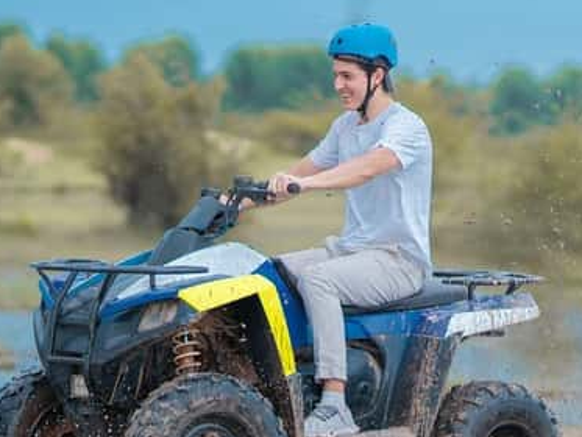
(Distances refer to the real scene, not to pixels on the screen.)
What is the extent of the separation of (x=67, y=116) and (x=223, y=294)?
228 ft

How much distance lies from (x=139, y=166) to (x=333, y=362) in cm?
3721

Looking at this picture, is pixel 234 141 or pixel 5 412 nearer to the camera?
pixel 5 412

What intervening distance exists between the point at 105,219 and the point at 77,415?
38.3 m

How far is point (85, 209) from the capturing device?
52.0 meters

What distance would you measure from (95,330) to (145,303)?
289 mm

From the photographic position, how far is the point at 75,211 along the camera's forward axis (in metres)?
51.7

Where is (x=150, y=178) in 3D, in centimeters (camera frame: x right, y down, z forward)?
(-302, -86, 4730)

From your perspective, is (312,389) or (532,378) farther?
(532,378)

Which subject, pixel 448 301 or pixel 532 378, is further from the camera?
pixel 532 378

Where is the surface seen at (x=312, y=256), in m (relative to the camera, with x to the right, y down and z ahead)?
(0.11, 0.19, 10.75)

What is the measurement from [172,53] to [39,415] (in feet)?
131

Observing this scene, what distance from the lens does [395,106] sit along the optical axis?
10.8m

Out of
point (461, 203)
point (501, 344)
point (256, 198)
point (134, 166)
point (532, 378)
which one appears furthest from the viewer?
point (134, 166)

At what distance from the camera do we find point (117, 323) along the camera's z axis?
10198 mm

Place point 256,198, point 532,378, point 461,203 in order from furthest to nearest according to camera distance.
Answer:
point 461,203 → point 532,378 → point 256,198

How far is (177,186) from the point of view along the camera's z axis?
47.0 meters

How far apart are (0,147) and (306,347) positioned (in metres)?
48.7

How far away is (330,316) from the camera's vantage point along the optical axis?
10544 millimetres

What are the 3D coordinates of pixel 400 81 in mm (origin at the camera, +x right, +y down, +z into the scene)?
(2203, -2754, 44087)

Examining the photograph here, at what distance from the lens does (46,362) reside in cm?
1050

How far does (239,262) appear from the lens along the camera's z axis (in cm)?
1044

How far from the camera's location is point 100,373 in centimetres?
1034
